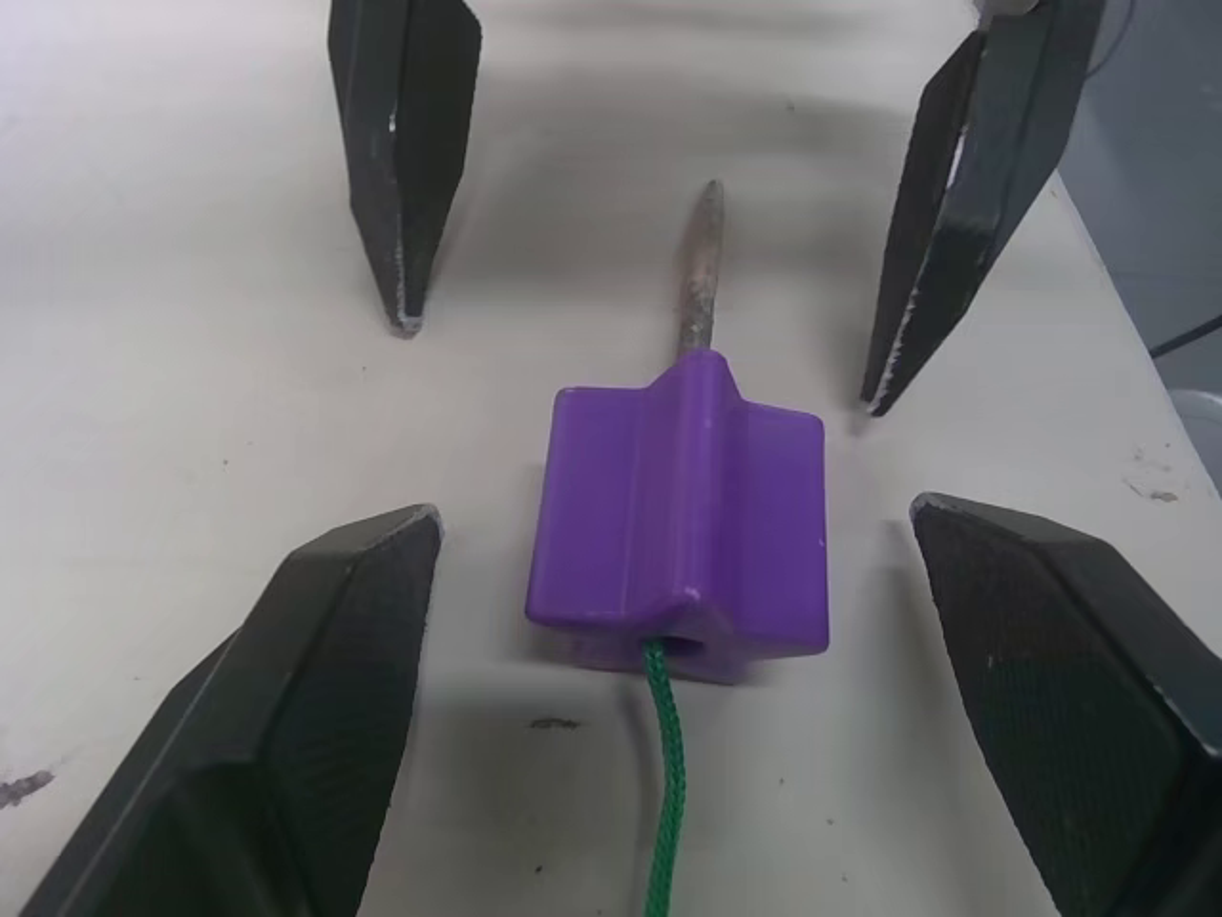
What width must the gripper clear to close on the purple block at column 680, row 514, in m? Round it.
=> 0.03
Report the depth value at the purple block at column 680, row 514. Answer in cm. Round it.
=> 7
